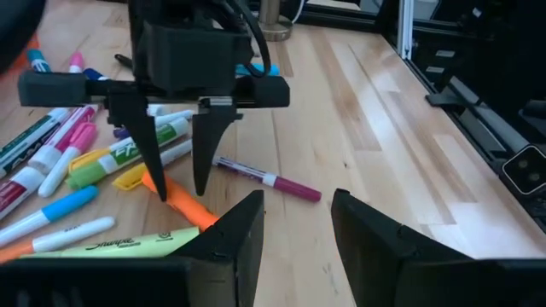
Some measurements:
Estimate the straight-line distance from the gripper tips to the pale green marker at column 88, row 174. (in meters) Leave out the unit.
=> 0.212
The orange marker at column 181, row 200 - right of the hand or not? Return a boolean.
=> False
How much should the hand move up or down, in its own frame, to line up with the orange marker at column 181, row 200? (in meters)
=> 0.058 down
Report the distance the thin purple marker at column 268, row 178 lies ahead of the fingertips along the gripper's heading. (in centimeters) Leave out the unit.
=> 14.8
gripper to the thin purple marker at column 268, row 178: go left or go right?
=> left
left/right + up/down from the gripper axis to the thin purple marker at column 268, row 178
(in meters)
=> 0.017 to the left; 0.057 down
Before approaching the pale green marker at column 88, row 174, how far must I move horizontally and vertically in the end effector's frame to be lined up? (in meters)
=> 0.171 to the left; 0.040 down
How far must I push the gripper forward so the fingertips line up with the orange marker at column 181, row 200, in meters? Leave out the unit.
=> 0.107
